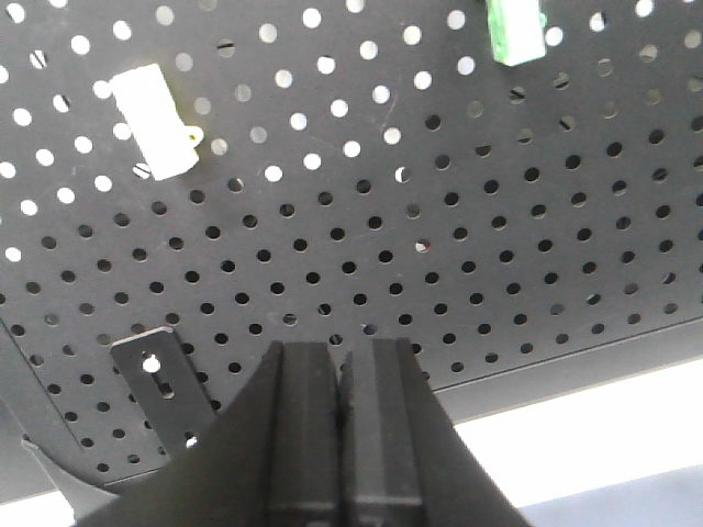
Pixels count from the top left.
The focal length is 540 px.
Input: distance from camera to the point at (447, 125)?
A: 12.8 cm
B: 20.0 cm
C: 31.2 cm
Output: B
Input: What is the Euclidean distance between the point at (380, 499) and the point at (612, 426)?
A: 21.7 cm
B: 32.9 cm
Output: A
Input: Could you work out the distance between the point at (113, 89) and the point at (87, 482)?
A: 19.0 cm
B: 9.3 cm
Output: A
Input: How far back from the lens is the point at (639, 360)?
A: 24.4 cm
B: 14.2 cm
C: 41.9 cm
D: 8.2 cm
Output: A
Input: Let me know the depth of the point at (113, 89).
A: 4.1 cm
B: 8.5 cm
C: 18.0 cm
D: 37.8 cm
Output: C
